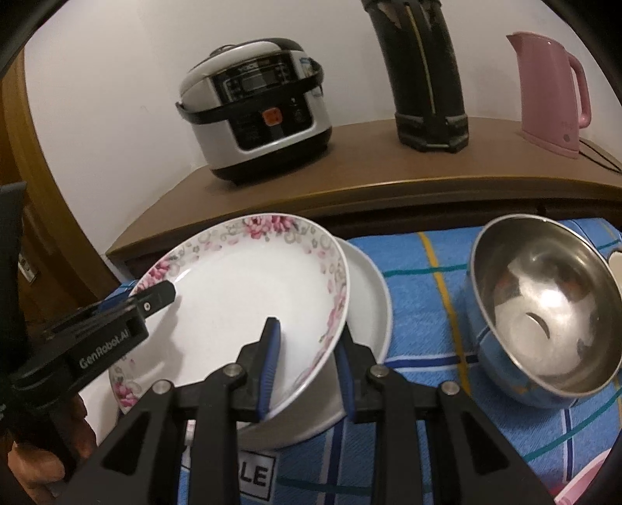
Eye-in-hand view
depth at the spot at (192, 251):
194mm.
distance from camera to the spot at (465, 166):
208mm.
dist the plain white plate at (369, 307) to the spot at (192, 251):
155mm.
